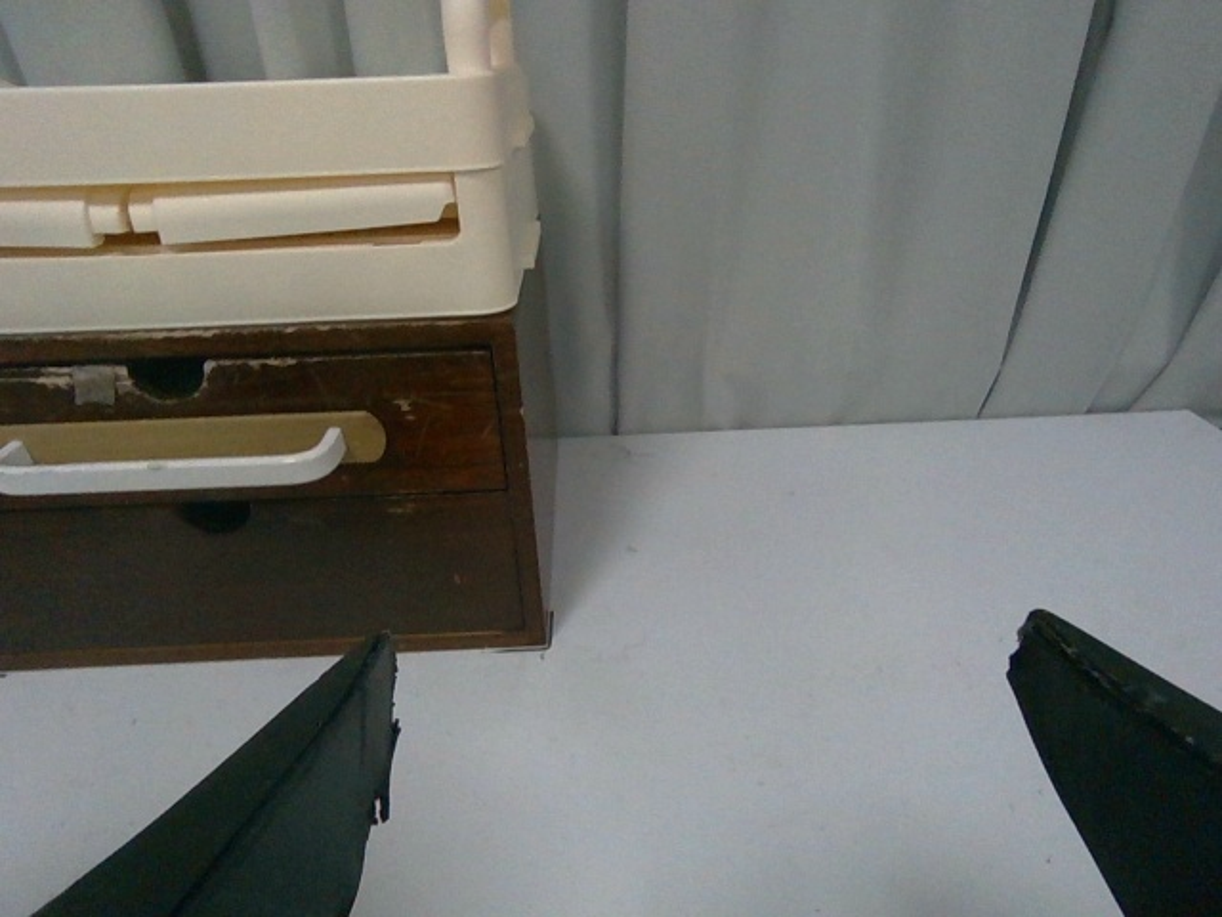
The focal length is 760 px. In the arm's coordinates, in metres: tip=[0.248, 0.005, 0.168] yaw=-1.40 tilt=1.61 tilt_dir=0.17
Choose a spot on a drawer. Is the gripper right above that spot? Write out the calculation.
Drawer: at (426, 405)
Going straight down, the gripper lands: below the picture
Error right in the picture ≈ -0.102 m
Error up in the picture ≈ 0.271 m
Picture right, in the arm's axes = (cos(yaw), sin(yaw)) = (cos(-1.40), sin(-1.40)) = (0.170, -0.985)
Picture up, in the arm's axes = (-sin(yaw), cos(yaw)) = (0.985, 0.170)
Move = error right × picture right + error up × picture up = -0.102 × (0.170, -0.985) + 0.271 × (0.985, 0.170) = (0.250, 0.147) m
New position = tip + move = (0.248, 0.005) + (0.250, 0.147) = (0.498, 0.152) m
Length of the move = √(0.250² + 0.147²) = 0.290 m
Lined up (within 0.02 m)? 0.290 ≥ 0.02, so no
